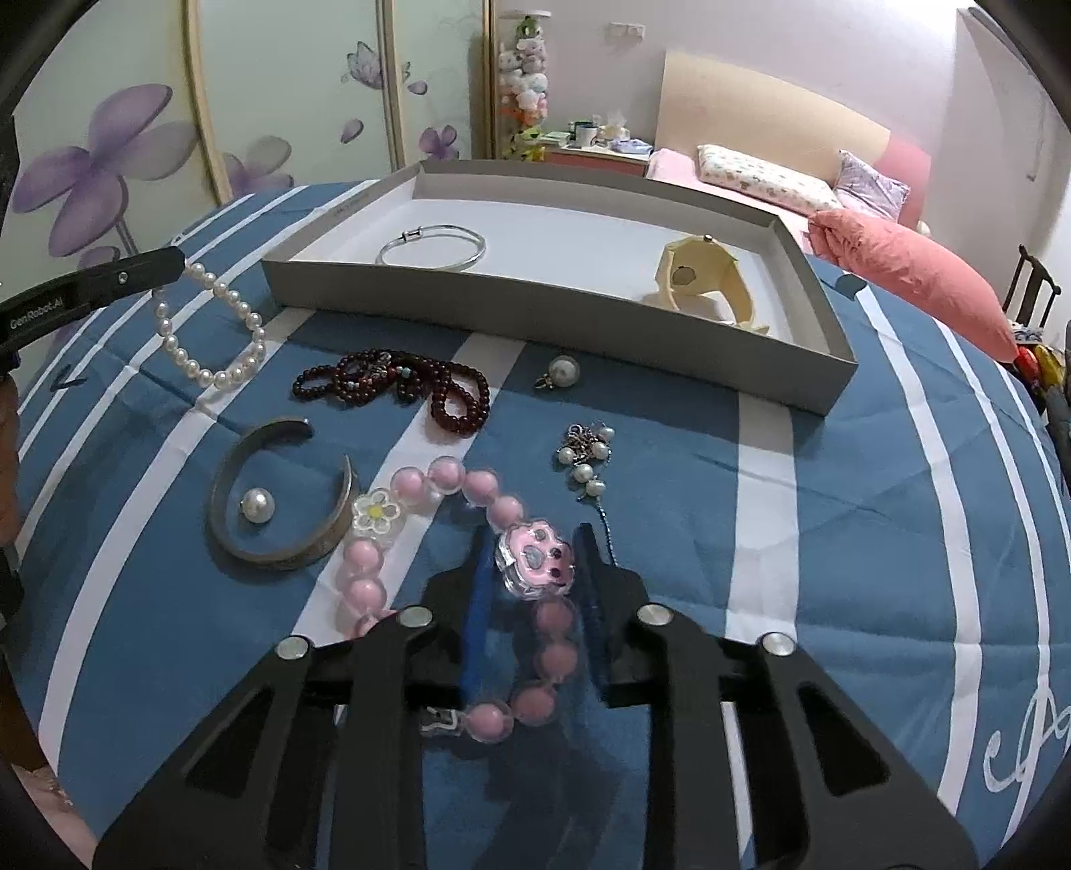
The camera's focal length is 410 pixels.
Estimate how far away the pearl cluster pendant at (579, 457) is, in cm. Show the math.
Physical size ≈ 1.8 cm
Edges: (556, 454), (604, 462)
Size in the image = sqrt((604 - 556)^2 + (462 - 454)^2) = 49 px
Depth = focal length * physical size / size in the image = 410 * 1.8 / 49 = 15.1 cm
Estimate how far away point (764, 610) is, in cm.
11.2
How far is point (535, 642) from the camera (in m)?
0.11
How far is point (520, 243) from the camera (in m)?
0.26
